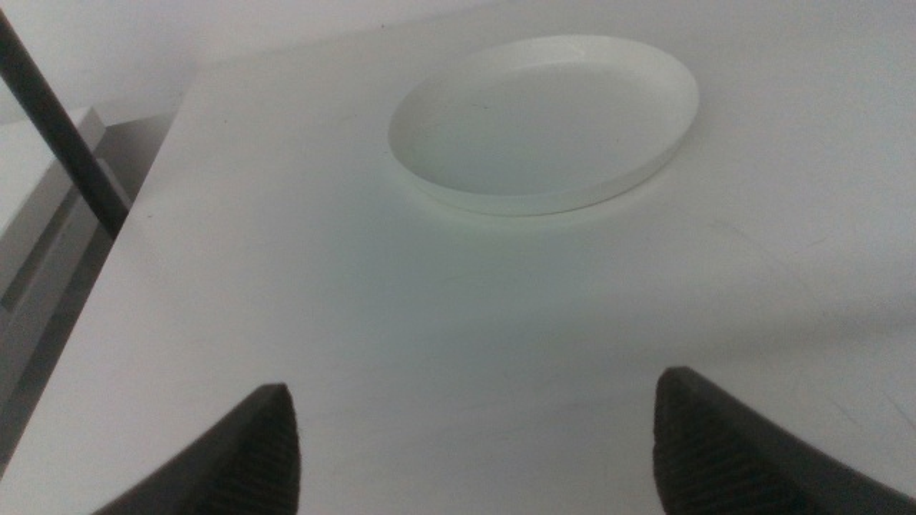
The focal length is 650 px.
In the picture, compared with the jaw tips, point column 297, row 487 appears lower.
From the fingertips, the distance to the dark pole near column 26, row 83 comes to 37 cm.
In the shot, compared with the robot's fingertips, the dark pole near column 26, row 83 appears higher.
